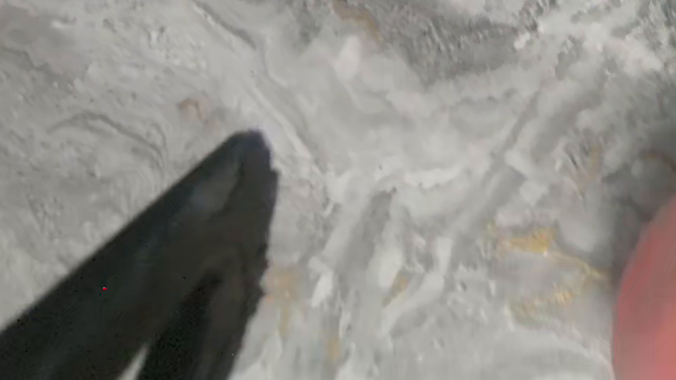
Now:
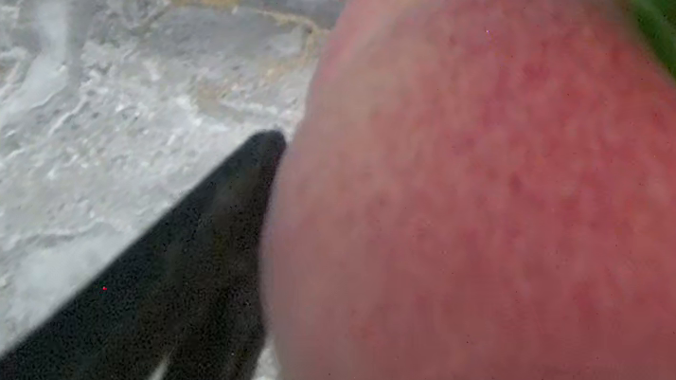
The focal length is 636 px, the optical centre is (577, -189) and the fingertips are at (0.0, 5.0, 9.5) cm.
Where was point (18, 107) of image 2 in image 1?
[410, 306]
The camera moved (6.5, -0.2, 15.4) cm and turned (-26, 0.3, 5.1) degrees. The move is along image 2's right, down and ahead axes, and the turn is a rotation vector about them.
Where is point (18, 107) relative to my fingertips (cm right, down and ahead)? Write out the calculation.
In image 1: (410, 306)
Lens distortion: small
Without the rotation = (410, 306) rotated by (26, -0.3, -5.1) degrees = (464, -45)
Shift in x = 464 - 18 = 446 px
Pixels from centre = 464 - 577 = -113 px
Depth = (focal length · move right - pixels from centre · move ahead) / shift = (636 · 6.5 - (-113) · 15.4) / 446 = (4134 - (-1740.2)) / 446 = 5874.2 / 446 = 13.2 cm
Right of the camera ≈ -11.6 cm
Down from the camera ≈ 5.8 cm
From the fingertips = (right, down, depth) - fingertips = (-11.6, 5.8, 13.2) - (0.0, 5.0, 9.5) = (-11.6, 0.8, 3.7) cm
Between the fingers? no
